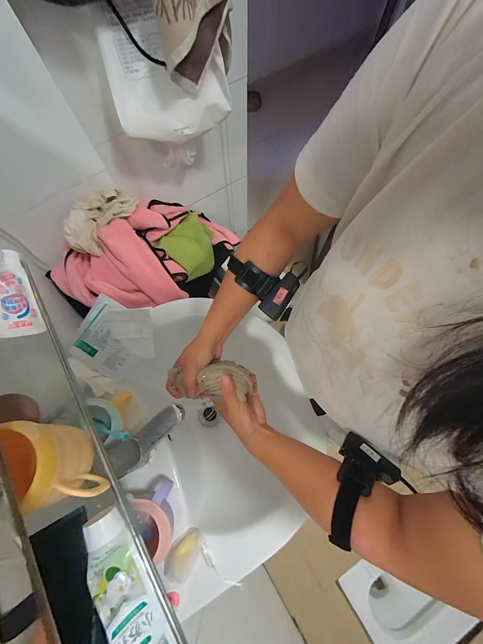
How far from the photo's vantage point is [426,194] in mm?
175

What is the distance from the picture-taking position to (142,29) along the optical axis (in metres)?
0.454

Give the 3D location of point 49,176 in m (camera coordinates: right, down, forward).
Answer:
(-0.390, -0.295, 0.511)

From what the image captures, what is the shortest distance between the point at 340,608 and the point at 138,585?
1320mm

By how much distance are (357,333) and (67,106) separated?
2.074ft

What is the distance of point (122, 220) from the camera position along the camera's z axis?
589 mm

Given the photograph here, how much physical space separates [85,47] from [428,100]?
578 mm

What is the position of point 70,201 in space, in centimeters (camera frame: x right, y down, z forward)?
(-38.5, -27.0, 56.5)

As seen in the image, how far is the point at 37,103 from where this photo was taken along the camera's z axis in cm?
43.1

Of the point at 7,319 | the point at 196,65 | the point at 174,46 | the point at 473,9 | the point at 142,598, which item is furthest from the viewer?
the point at 196,65

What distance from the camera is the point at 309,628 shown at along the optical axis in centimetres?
97.0

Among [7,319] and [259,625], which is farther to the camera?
[259,625]

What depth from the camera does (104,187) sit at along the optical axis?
1.901 feet

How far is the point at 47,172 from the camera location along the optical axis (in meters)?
0.506

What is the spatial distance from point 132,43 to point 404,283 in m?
0.624

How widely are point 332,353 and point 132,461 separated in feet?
0.975

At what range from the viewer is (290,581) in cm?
107.3

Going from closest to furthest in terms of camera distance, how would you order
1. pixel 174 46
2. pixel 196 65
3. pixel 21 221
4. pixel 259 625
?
pixel 174 46, pixel 196 65, pixel 21 221, pixel 259 625

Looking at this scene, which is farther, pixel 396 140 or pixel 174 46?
pixel 174 46

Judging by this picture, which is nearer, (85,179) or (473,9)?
(473,9)

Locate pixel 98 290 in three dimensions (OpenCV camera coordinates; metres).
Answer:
(-0.345, -0.074, 0.599)

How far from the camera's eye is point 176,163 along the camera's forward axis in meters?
0.707

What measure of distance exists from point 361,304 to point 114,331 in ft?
1.597
